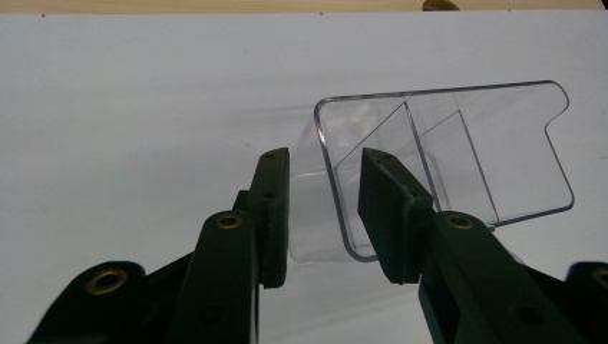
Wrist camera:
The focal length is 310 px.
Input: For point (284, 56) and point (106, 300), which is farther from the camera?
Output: Point (284, 56)
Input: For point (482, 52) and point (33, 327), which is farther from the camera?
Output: Point (482, 52)
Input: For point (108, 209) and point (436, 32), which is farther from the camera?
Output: Point (436, 32)
